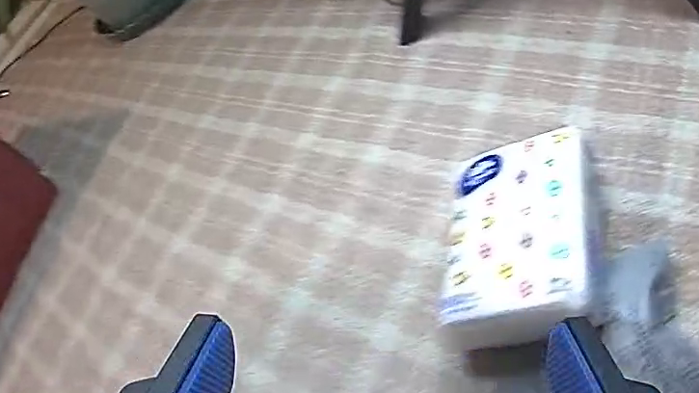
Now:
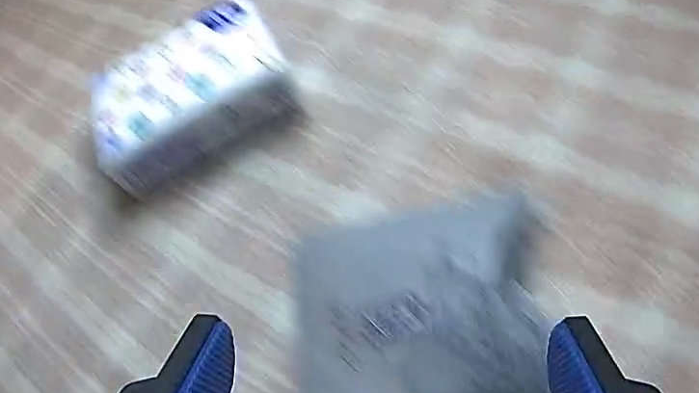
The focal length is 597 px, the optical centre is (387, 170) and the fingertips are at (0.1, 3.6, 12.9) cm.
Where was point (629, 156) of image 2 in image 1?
out of view
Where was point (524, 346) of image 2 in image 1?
[680, 369]
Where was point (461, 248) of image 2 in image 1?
[623, 301]
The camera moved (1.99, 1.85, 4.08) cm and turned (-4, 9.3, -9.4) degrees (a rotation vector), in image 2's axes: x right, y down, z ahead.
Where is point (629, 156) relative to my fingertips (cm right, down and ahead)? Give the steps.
Match in image 1: out of view, so can't triangulate
Depth by eye: about 17.6 cm
Right of the camera: about 7.6 cm
Down from the camera: about -0.5 cm
Offset = (right, down, depth) - fingertips = (7.6, -0.5, 17.6) - (0.1, 3.6, 12.9) = (7.5, -4.1, 4.7) cm
Would closing now pinch that exact spot? no
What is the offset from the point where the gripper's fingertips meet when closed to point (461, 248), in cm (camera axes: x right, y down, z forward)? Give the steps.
Match in image 1: (623, 301)
Lens distortion: too large to triangulate
Depth by eye: about 15.7 cm
Right of the camera = (x - centre x) * depth / focal length = (461 - 387) * 15.7 / 597 = 1.9 cm
Down from the camera = (y - centre y) * depth / focal length = (248 - 170) * 15.7 / 597 = 2.1 cm
Offset = (right, down, depth) - fingertips = (1.9, 2.1, 15.7) - (0.1, 3.6, 12.9) = (1.8, -1.5, 2.8) cm
Would closing now pinch that exact spot? no
